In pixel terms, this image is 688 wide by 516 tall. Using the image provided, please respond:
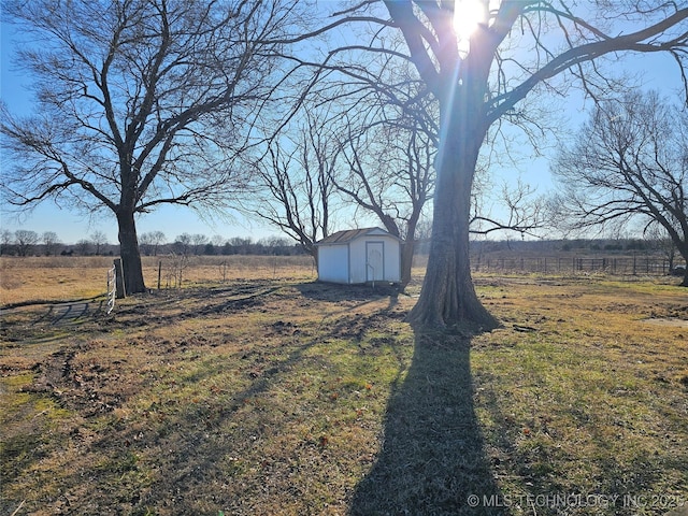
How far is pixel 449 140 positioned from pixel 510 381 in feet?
16.7

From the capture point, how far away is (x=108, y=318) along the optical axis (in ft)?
31.9

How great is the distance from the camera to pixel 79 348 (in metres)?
6.73

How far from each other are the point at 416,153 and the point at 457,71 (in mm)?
11221

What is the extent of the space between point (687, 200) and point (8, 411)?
1139 inches

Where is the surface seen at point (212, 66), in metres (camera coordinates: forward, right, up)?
(4.48, -1.48, 2.16)

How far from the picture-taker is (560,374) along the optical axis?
4934 millimetres

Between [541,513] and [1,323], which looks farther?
[1,323]

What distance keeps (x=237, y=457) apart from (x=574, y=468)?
2.47 metres

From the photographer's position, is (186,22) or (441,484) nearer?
(441,484)

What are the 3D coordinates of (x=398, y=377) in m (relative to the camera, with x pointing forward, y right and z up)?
(4.94, 0.67, -1.49)

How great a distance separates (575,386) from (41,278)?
2935 centimetres

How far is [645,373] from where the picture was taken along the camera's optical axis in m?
5.01

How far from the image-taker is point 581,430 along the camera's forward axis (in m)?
3.39

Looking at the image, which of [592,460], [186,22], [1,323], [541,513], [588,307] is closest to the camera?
[541,513]

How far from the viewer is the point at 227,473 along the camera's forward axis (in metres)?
2.85

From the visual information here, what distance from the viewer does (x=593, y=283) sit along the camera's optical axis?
21.8 metres

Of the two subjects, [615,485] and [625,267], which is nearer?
[615,485]

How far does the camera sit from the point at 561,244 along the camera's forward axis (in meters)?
54.9

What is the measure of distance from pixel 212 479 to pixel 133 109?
8.05 meters

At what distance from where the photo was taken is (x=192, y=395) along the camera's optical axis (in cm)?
439

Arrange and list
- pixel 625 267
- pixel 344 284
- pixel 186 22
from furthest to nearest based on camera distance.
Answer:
pixel 625 267 > pixel 344 284 > pixel 186 22

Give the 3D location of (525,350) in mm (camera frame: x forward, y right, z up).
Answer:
(6129, 2788, -1431)
